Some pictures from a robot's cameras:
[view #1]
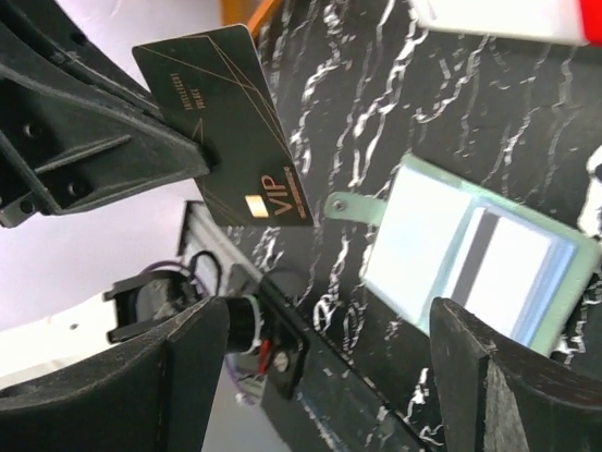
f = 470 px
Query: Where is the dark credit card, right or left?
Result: Left.
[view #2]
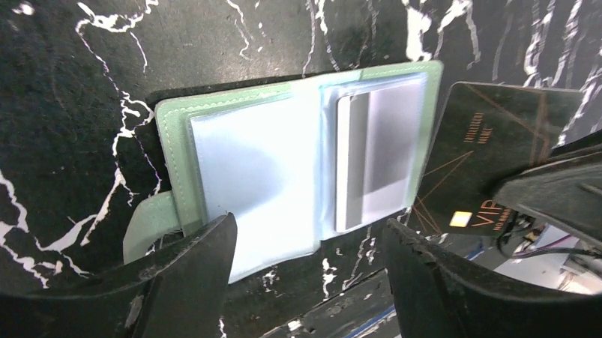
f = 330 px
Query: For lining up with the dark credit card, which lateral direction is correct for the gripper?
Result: Right.
